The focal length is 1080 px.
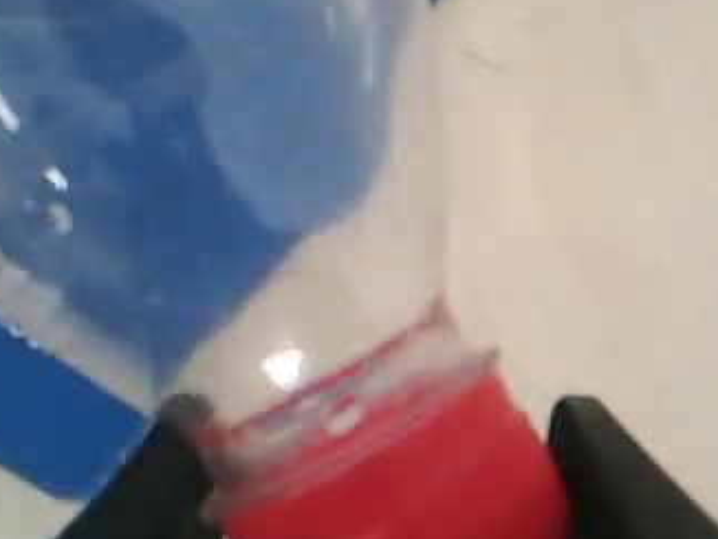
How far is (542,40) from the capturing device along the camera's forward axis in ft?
0.598

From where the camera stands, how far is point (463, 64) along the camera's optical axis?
0.597 ft

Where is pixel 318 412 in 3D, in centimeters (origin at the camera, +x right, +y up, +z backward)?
(-0.4, -1.3, -10.2)

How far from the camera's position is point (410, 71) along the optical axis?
0.168m

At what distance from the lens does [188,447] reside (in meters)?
0.107

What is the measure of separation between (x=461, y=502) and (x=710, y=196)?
0.105m

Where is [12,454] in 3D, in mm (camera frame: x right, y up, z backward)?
(-52, -28, -169)

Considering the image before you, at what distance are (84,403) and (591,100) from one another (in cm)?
9.6

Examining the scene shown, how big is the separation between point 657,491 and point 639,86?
0.336ft

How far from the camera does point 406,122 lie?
169 mm

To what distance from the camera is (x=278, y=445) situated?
0.102 meters

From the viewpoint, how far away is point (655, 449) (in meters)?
0.187

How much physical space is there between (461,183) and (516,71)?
21 mm

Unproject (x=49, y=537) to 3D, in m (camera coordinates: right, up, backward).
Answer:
(-0.050, -0.044, -0.184)

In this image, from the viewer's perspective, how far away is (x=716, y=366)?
187mm

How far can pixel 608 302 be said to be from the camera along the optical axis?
0.608ft

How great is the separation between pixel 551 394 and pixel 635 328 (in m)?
0.018
